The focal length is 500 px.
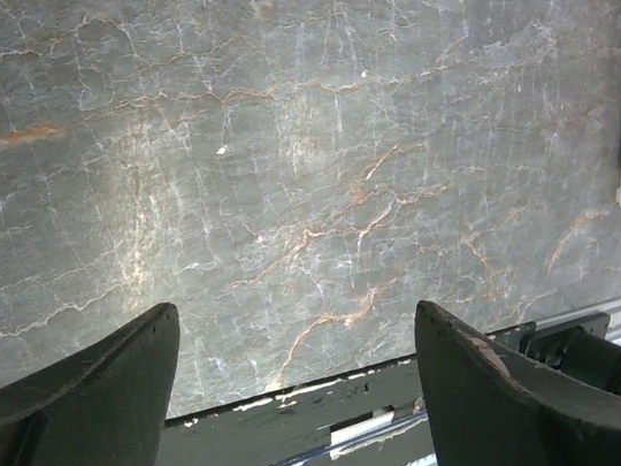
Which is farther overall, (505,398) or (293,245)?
(293,245)

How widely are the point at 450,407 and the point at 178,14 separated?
21.1cm

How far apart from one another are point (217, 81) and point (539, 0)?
0.284 m

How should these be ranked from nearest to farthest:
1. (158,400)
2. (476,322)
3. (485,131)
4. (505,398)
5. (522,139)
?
(505,398) → (158,400) → (485,131) → (522,139) → (476,322)

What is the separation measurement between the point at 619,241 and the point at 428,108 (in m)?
0.404

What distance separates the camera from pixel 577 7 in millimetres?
426

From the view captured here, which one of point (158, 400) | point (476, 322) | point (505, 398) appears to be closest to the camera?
point (505, 398)

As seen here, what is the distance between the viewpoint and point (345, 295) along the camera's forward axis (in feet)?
1.153

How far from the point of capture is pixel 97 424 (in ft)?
0.287

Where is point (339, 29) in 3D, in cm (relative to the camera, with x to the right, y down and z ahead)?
(1.7, -11.7, 29.1)

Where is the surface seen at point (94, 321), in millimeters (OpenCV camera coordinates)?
(-110, 45, 249)

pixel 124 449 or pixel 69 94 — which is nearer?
pixel 124 449

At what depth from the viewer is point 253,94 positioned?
269 mm

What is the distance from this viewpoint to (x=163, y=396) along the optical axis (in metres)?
0.129

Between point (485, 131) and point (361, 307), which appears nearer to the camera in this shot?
point (361, 307)

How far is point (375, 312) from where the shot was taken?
0.375 metres

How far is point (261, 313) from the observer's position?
311mm

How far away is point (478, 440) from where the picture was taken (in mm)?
95

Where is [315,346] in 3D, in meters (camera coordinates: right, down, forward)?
(0.003, 0.080, 0.348)

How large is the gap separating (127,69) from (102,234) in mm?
78

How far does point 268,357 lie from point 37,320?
14.3 centimetres

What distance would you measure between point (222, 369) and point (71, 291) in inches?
4.19

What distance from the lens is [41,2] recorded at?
0.202 metres
